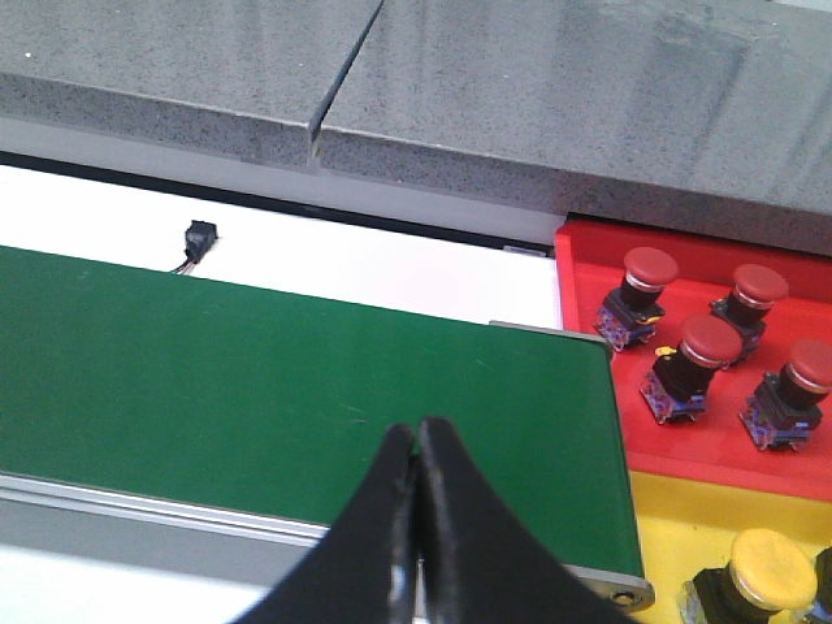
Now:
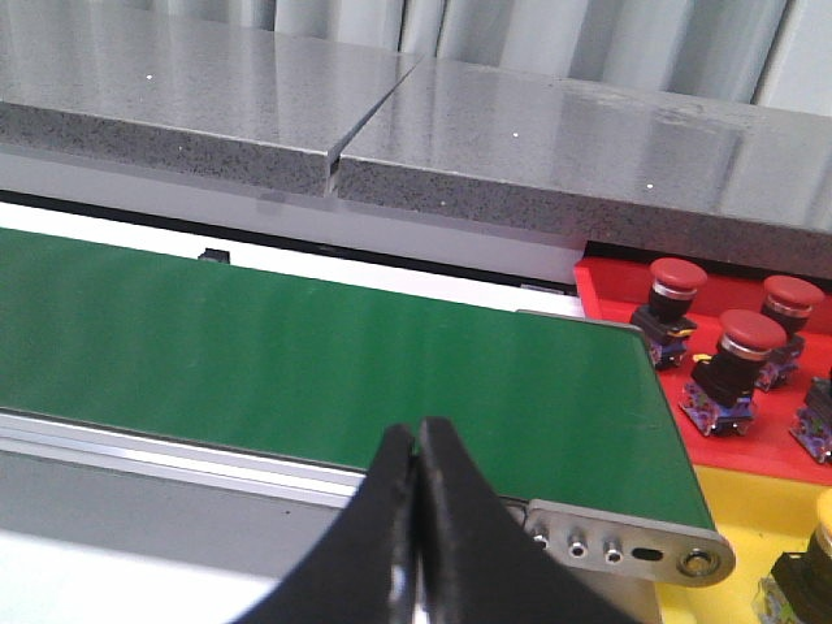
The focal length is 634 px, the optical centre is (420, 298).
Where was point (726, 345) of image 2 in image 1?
[684, 349]
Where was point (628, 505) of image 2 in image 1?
[569, 550]
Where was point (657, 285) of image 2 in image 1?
[629, 276]
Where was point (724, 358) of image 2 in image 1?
[684, 358]
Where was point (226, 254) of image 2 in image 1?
[213, 227]
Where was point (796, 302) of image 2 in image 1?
[760, 296]
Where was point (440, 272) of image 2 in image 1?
[422, 234]
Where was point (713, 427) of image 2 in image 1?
[667, 416]
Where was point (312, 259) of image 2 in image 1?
[298, 221]
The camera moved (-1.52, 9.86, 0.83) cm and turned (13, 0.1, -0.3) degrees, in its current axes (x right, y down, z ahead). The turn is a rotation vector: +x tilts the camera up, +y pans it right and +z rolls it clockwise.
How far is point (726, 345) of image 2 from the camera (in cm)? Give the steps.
Same point in image 1: (684, 349)
Lens distortion: small
Corrected for the turn = (684, 349) rotated by (-13, -0.1, 0.3) degrees = (694, 500)
Parallax in y = 500 - 345 = 155 px
Pixels from centre = 500 - 298 = 202 px
Depth = (focal length · move down - pixels from centre · move ahead) / parallax = (634 · 9.86 - 202 · 0.83) / 155 = (6251.24 - 167.66) / 155 = 6083.58 / 155 = 39.2 cm
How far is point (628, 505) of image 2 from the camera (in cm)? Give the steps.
Same point in image 1: (569, 550)
Lens distortion: small
Corrected for the turn = (569, 550) rotated by (-13, -0.1, 0.3) degrees = (585, 737)
Parallax in y = 737 - 505 = 232 px
Pixels from centre = 737 - 298 = 439 px
Depth = (focal length · move down - pixels from centre · move ahead) / parallax = (634 · 9.86 - 439 · 0.83) / 232 = (6251.24 - 364.37) / 232 = 5886.87 / 232 = 25.4 cm
